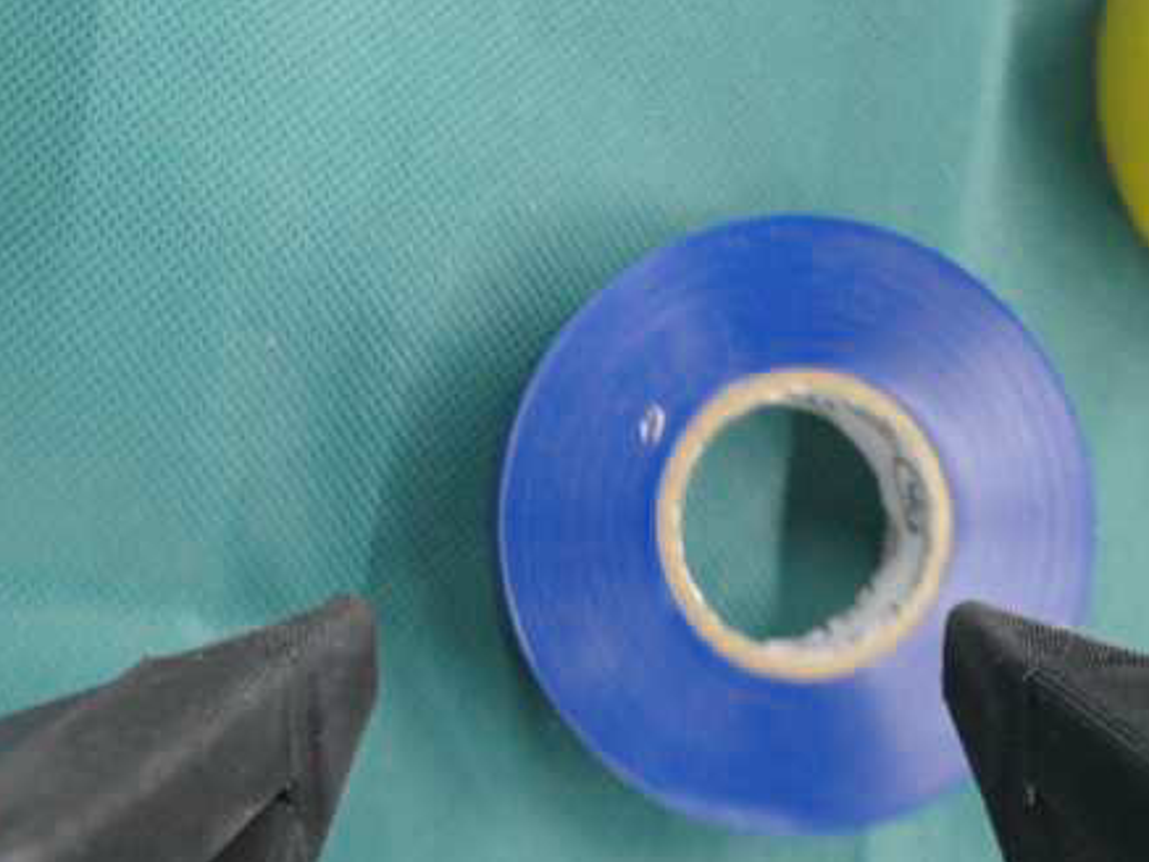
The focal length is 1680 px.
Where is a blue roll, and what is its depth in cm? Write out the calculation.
Location: (821, 729)
Opposite edges: (605, 761), (970, 276)
Size in pixels = √((970 − 605)² + (761 − 276)²) = 607 px
Actual size ≈ 7.4 cm
Depth = focal length × actual size ÷ size in pixels = 1680 × 7.4 ÷ 607 = 20.5 cm
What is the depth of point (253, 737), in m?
0.129
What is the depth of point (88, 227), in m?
0.205
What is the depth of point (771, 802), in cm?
20.2
